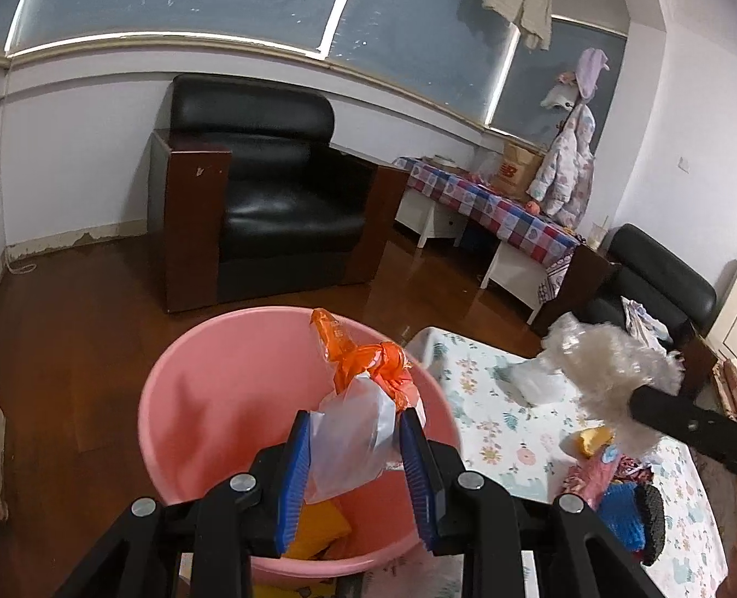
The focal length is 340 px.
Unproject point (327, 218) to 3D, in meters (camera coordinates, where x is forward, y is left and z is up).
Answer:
(1.171, 0.144, 0.287)

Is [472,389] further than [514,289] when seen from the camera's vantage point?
No

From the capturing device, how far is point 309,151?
4.756ft

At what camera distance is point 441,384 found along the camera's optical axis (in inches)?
12.43

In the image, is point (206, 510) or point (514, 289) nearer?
point (206, 510)

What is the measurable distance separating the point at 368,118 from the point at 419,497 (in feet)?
6.856

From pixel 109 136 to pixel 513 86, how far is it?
2.732 metres

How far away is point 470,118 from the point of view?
2292 mm

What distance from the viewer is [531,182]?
182.9cm

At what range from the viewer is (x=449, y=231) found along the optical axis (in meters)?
2.311

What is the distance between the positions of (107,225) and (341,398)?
5.696 ft

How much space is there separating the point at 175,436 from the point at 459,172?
234.6 centimetres

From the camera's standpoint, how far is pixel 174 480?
0.550 feet

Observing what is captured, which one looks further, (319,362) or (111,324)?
(111,324)

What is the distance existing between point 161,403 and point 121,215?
1602 mm

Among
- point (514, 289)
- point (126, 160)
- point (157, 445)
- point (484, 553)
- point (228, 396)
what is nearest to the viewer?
point (484, 553)

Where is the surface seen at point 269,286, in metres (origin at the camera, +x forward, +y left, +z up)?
(1.180, 0.354, 0.047)

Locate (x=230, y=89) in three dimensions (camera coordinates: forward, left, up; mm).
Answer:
(1168, 579, 927)

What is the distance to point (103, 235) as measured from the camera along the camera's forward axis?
124.8 centimetres

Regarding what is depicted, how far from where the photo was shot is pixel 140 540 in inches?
1.82

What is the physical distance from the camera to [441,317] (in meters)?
1.496

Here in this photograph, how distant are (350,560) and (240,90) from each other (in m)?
1.594

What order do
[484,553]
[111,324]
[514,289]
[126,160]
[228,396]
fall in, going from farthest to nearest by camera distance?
[514,289], [126,160], [111,324], [228,396], [484,553]
